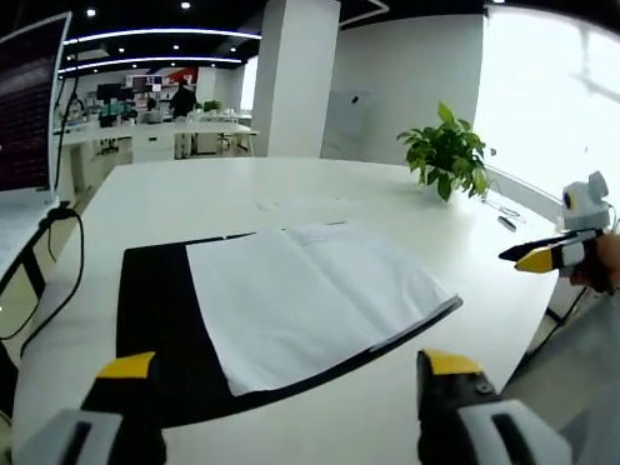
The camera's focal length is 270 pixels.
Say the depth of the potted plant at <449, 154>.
roughly 0.87 m
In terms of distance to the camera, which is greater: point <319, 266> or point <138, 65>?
point <138, 65>
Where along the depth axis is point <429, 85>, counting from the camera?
roughly 2.43 m
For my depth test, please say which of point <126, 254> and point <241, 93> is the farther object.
point <241, 93>
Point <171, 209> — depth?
roughly 0.54 m
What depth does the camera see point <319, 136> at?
roughly 3.15 m
